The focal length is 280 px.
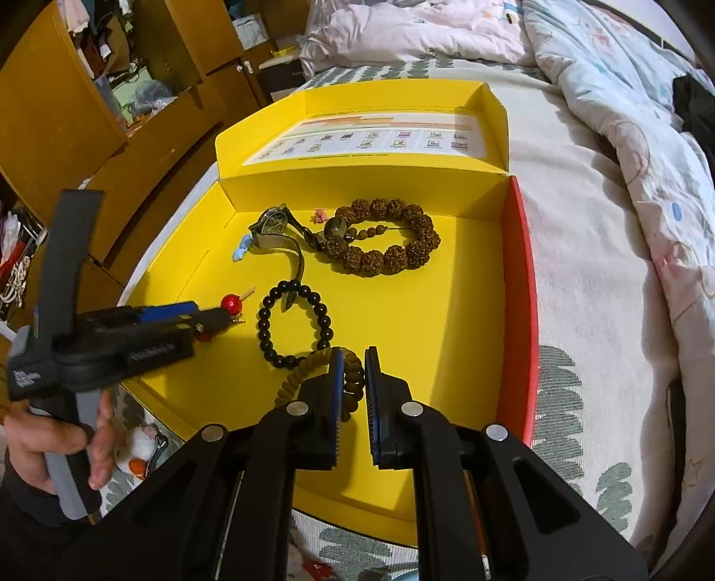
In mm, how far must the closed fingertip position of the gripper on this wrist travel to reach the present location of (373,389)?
39

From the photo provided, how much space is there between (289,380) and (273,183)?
222 mm

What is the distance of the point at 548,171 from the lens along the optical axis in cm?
24.4

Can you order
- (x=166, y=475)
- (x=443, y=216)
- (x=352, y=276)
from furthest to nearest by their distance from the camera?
(x=443, y=216), (x=352, y=276), (x=166, y=475)

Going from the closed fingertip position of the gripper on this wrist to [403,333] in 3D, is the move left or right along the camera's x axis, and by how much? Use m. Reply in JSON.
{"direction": "right", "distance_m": 0.033}

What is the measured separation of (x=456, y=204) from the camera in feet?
0.765

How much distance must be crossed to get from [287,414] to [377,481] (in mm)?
102

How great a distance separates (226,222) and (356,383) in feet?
0.952

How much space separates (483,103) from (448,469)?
45.2cm

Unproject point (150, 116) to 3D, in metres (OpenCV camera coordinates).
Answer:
(-0.782, -0.659, 0.696)

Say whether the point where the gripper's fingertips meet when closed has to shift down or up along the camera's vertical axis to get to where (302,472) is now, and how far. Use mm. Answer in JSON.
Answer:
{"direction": "down", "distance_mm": 80}

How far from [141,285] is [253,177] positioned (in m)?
0.171

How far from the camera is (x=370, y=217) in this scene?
0.867 ft

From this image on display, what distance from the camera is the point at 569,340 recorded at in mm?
156

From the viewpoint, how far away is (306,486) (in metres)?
0.138

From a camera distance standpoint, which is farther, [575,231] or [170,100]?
[170,100]

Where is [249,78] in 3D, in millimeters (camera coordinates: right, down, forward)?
(-583, -1177, 1153)

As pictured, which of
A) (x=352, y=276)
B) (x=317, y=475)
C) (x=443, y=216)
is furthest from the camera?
(x=443, y=216)

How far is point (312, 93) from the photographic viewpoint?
1.364 feet

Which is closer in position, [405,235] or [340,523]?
[340,523]

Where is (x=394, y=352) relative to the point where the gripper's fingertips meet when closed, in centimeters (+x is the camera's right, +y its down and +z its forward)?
(2.7, 0.7, 5.0)

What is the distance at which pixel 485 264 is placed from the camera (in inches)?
8.12

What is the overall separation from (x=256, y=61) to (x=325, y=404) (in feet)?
5.865

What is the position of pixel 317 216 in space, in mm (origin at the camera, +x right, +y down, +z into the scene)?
(-35, -72, 272)

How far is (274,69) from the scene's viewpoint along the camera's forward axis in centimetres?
111.1

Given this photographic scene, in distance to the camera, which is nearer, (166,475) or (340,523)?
(166,475)

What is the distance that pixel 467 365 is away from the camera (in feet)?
0.537
